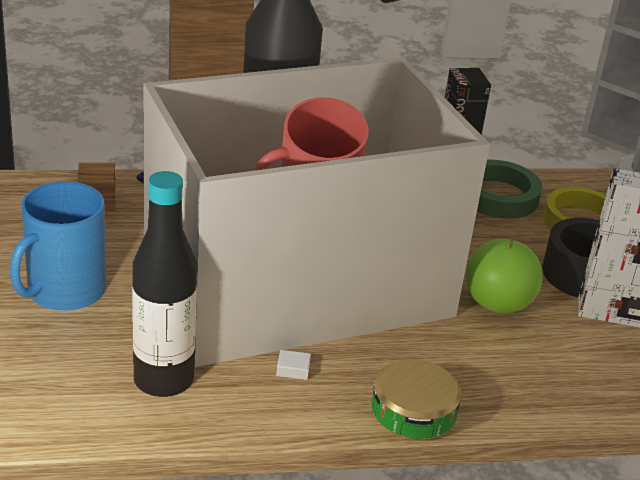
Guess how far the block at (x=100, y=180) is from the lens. about 134.4 cm
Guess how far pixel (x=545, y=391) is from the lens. about 116.7 cm
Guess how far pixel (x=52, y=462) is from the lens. about 103.1 cm
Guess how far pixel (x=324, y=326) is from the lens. about 118.9 cm
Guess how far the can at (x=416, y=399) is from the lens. about 108.8 cm
